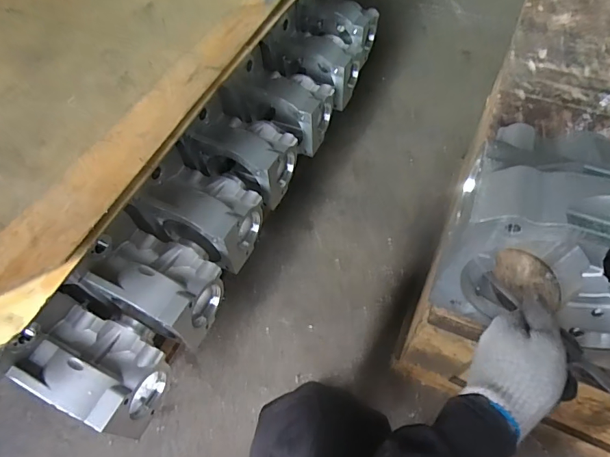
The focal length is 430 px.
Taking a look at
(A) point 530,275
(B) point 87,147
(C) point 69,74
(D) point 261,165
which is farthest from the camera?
(D) point 261,165

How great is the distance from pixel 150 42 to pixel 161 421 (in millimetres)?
700

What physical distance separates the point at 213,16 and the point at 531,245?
0.592 m

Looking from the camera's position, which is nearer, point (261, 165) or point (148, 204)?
point (148, 204)

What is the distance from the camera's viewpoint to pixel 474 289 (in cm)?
41.8

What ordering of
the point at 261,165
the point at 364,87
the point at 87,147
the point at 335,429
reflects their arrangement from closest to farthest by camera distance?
the point at 335,429 → the point at 87,147 → the point at 261,165 → the point at 364,87

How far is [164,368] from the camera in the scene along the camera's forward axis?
68.2 cm

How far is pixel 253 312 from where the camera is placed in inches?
37.74

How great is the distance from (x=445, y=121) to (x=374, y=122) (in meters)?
0.207

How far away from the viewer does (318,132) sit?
3.114ft

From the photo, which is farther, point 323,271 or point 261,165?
point 323,271

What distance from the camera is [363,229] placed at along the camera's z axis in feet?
3.513

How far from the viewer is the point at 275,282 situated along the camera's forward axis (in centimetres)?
99.7

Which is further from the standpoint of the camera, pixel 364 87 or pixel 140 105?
pixel 364 87

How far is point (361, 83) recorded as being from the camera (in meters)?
1.323

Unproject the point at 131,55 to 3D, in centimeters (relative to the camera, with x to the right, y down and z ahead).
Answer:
(-26.8, -26.8, 66.7)

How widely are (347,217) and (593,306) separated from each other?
2.328 feet

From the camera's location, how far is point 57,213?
1.659 feet

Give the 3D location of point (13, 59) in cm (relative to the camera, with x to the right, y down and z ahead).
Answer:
(-45.8, -26.6, 67.5)

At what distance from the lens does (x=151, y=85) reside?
616 mm

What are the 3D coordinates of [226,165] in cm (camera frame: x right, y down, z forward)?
(-16.2, -13.1, 89.3)

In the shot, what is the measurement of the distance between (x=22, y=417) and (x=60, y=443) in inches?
3.97

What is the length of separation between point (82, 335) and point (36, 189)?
25.3 cm
